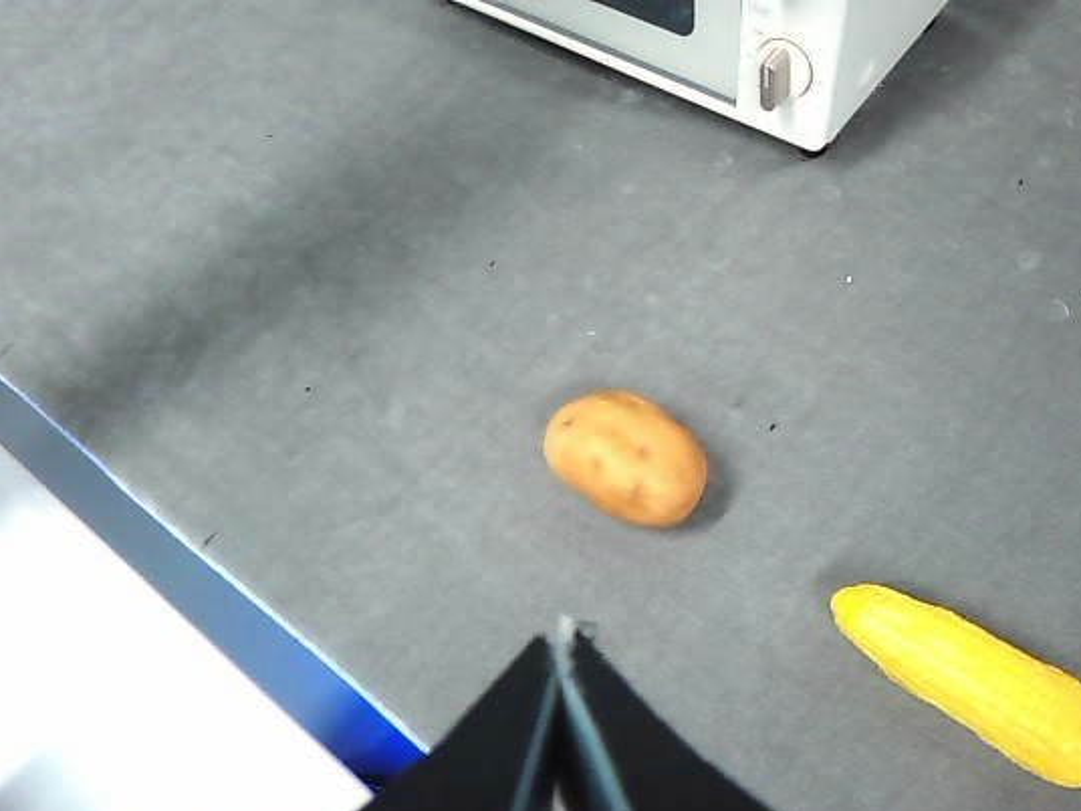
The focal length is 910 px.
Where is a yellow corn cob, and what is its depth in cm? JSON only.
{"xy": [975, 682], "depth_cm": 40.1}
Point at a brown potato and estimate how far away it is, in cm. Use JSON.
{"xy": [628, 460], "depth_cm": 45.9}
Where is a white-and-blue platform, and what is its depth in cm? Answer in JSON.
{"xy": [83, 666], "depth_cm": 48.9}
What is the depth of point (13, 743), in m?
0.472
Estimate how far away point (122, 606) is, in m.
0.505
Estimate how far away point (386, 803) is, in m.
0.084
